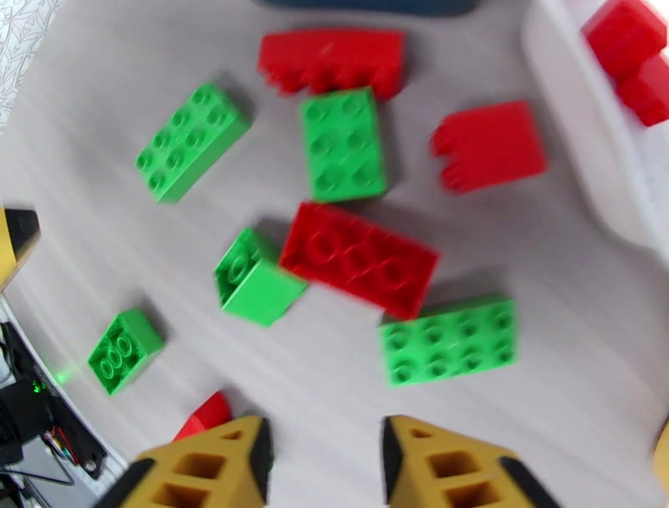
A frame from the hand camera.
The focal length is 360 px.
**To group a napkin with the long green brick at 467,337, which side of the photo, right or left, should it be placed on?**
right

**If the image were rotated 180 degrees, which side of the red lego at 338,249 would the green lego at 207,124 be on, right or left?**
right

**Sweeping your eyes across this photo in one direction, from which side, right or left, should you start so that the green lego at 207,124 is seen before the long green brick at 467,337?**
left

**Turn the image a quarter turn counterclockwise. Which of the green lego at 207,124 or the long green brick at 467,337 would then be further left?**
the green lego

